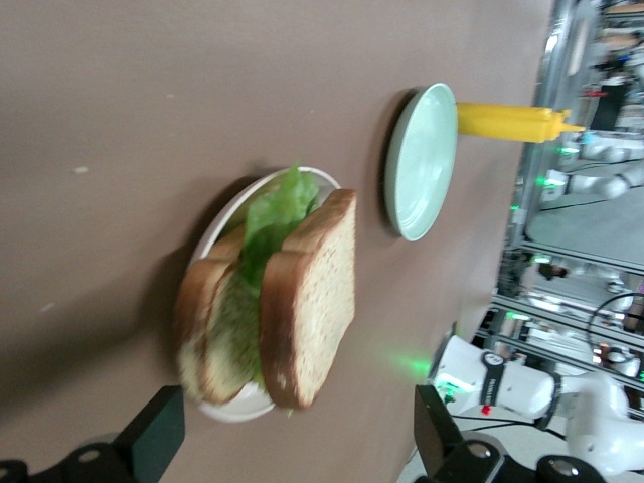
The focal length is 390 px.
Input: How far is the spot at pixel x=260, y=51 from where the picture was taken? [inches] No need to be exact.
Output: 10 in, roughly.
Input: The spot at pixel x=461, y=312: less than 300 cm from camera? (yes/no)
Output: yes
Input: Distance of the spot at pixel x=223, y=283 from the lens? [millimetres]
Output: About 217 mm.
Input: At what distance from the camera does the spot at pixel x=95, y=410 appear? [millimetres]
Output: Its depth is about 220 mm.
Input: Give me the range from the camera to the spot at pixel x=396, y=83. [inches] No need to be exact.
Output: I'd estimate 17 in.
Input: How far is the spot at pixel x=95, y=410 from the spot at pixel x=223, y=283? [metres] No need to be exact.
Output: My estimate is 0.10 m.
